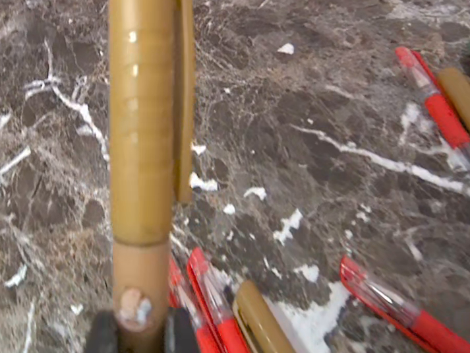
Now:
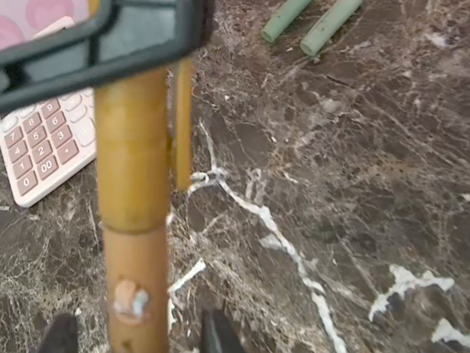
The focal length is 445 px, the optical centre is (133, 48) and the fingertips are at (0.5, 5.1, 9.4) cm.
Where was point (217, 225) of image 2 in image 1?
[45, 121]
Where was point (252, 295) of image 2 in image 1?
[63, 170]
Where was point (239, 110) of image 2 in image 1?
[78, 31]
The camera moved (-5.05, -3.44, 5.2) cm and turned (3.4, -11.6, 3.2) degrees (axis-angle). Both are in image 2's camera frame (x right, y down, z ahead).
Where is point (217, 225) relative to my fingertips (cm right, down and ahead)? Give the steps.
Same point in image 1: (45, 121)
Lens distortion: small
With the camera's turn undone = (45, 121) rotated by (-3.4, 11.6, -3.2) degrees = (141, 149)
Parallax in x = 141 - 217 = -76 px
Pixels from centre = 141 - 133 = 8 px
Depth = (focal length * move right - pixels from centre * move ahead) / parallax = (445 * (-5.05) - 8 * 5.2) / (-76) = (-2247.25 - 41.6) / (-76) = -2288.85 / (-76) = 30.1 cm
Right of the camera ≈ 5.7 cm
Down from the camera ≈ 11.2 cm
From the fingertips = (right, down, depth) - fingertips = (5.7, 11.2, 30.1) - (0.5, 5.1, 9.4) = (5.2, 6.1, 20.7) cm
Between the fingers? no
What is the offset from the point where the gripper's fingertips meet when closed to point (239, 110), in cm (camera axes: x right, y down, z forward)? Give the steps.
Same point in image 1: (78, 31)
Lens distortion: small
With the camera's turn undone = (78, 31) rotated by (-3.4, 11.6, -3.2) degrees = (168, 58)
Parallax in x = 168 - 239 = -71 px
Pixels from centre = 168 - 133 = 35 px
Depth = (focal length * move right - pixels from centre * move ahead) / parallax = (445 * (-5.05) - 35 * 5.2) / (-71) = (-2247.25 - 182) / (-71) = -2429.25 / (-71) = 34.2 cm
Right of the camera ≈ 8.2 cm
Down from the camera ≈ 4.4 cm
From the fingertips = (right, down, depth) - fingertips = (8.2, 4.4, 34.2) - (0.5, 5.1, 9.4) = (7.7, -0.7, 24.8) cm
Between the fingers? no
